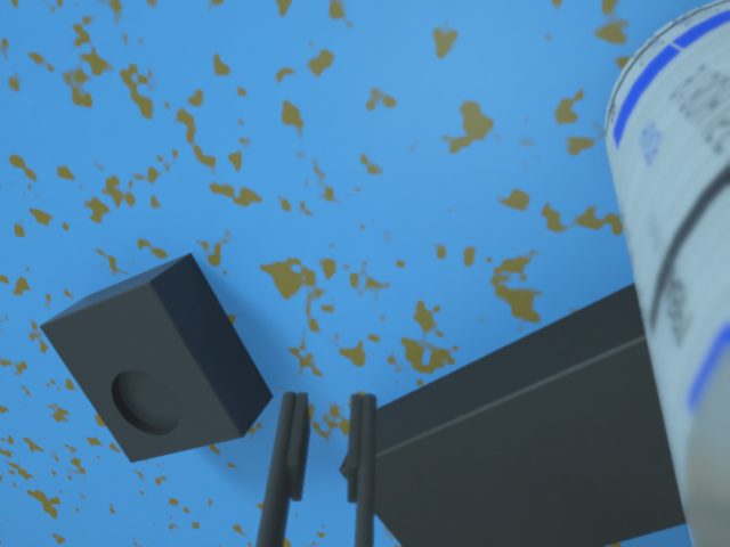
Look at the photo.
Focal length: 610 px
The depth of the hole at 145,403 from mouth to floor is 0.4 centimetres.
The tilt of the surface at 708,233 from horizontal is 90 degrees.
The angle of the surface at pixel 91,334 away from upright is 90 degrees.
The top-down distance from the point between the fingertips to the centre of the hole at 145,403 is 9.8 centimetres.
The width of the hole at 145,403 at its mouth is 2.8 centimetres.
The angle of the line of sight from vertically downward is 30 degrees.
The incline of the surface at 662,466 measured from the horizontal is 0 degrees.
